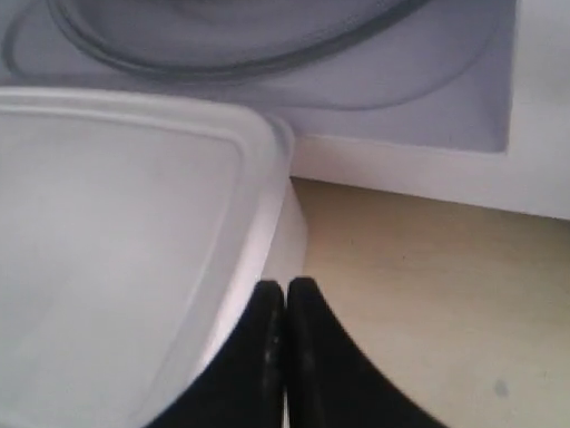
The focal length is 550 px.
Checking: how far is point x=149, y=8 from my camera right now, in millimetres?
Point x=149, y=8 sits about 274 mm away.
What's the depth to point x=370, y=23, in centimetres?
Approximately 21.7 cm.
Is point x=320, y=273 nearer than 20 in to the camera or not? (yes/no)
Yes
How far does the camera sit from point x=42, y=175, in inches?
Looks like 8.1 in.
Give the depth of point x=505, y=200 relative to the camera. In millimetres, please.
The camera is 191 mm from point x=505, y=200.
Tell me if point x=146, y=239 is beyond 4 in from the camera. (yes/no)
Yes
